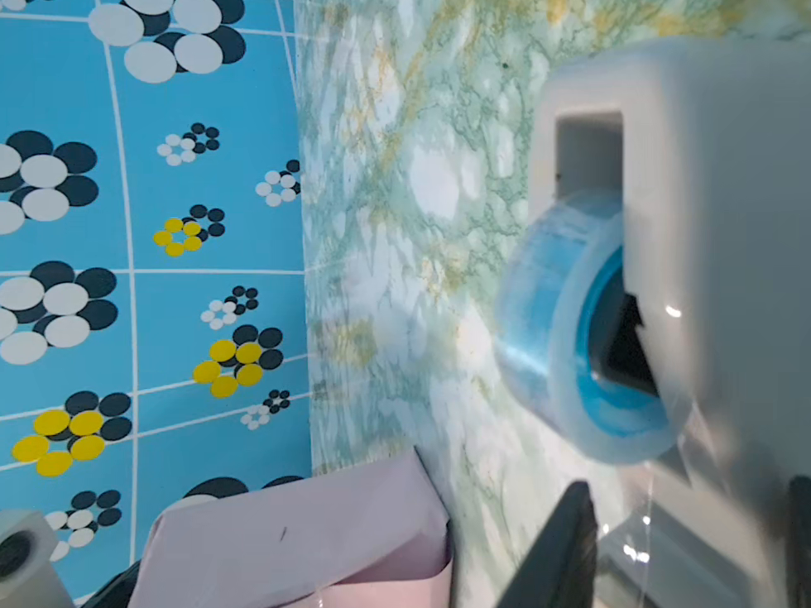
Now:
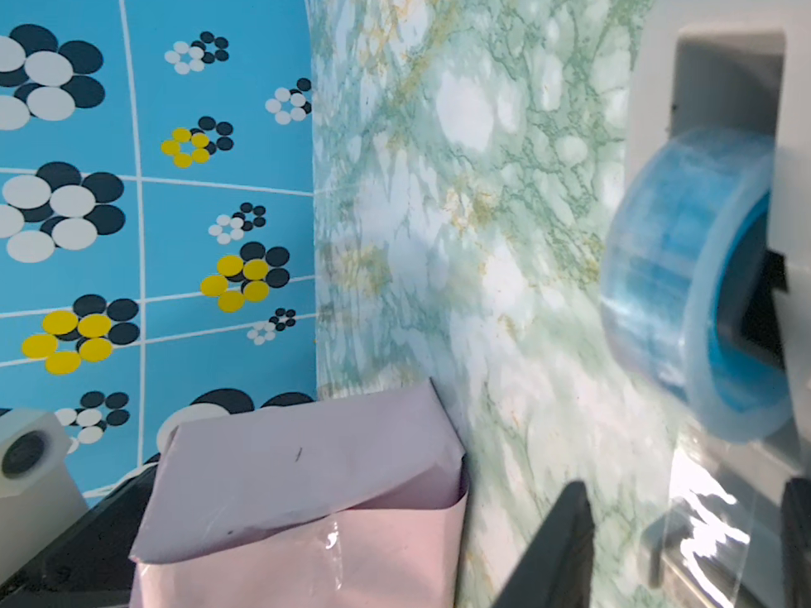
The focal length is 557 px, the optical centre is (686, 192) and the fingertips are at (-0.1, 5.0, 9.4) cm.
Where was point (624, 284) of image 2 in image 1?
[510, 333]
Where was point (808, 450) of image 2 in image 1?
[689, 465]
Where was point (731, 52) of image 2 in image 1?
[606, 125]
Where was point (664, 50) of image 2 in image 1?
[548, 129]
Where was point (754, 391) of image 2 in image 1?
[636, 418]
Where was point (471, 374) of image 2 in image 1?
[450, 438]
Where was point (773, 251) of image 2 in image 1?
[630, 295]
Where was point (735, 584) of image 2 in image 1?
[641, 598]
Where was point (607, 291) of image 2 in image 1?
[502, 341]
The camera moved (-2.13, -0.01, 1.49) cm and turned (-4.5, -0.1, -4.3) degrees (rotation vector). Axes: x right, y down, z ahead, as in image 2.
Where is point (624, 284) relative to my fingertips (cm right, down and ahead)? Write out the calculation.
Same point in image 1: (510, 333)
Lens distortion: small
With the camera's turn undone = (510, 333) rotated by (4.5, 0.1, 4.3) degrees = (506, 274)
Shift in x = 506 - 624 = -118 px
Pixels from centre = 506 - 686 = -180 px
Depth = (focal length × move right - pixels from centre × move ahead) / shift = (557 × (-2.13) - (-180) × 1.49) / (-118) = (-1186.41 - (-268.2)) / (-118) = -918.21 / (-118) = 7.8 cm
Right of the camera = (x - centre x) × depth / focal length = (624 - 686) × 7.8 / 557 = -0.9 cm
Down from the camera = (y - centre y) × depth / focal length = (284 - 192) × 7.8 / 557 = 1.3 cm
From the fingertips = (right, down, depth) - fingertips = (-0.9, 1.3, 7.8) - (-0.1, 5.0, 9.4) = (-0.8, -3.7, -1.6) cm
Between the fingers? no
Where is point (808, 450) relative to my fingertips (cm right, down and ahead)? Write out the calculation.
Same point in image 1: (689, 465)
Lens distortion: small
With the camera's turn undone = (689, 465) rotated by (4.5, 0.1, 4.3) degrees = (672, 412)
Shift in x = 672 - 808 = -136 px
Pixels from centre = 672 - 686 = -14 px
Depth = (focal length × move right - pixels from centre × move ahead) / shift = (557 × (-2.13) - (-14) × 1.49) / (-136) = (-1186.41 - (-20.86)) / (-136) = -1165.55 / (-136) = 8.6 cm
Right of the camera ≈ 1.9 cm
Down from the camera ≈ 3.7 cm
From the fingertips = (right, down, depth) - fingertips = (1.9, 3.7, 8.6) - (-0.1, 5.0, 9.4) = (2.0, -1.3, -0.8) cm
Between the fingers? maybe
